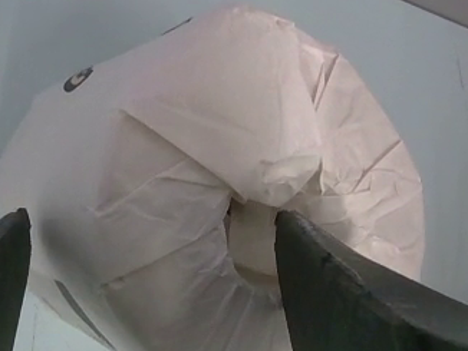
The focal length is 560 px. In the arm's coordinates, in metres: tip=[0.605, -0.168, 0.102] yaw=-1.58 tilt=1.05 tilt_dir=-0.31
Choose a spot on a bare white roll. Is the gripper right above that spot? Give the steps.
Bare white roll: at (236, 113)
Where the gripper would land: (150, 221)
Error right in the picture ~ 0.008 m
Error up in the picture ~ 0.025 m
Picture right, in the arm's axes = (cos(yaw), sin(yaw)) = (cos(-1.58), sin(-1.58)) = (-0.009, -1.000)
Picture up, in the arm's axes = (-sin(yaw), cos(yaw)) = (1.000, -0.009)
Move = error right * picture right + error up * picture up = 0.008 * (-0.009, -1.000) + 0.025 * (1.000, -0.009) = (0.025, -0.008) m
New position = tip + move = (0.605, -0.168) + (0.025, -0.008) = (0.630, -0.176) m
Distance to move = sqrt(0.025**2 + (-0.008)**2) = 0.026 m
Lined up (within 0.02 m)? 0.026 >= 0.02, so no
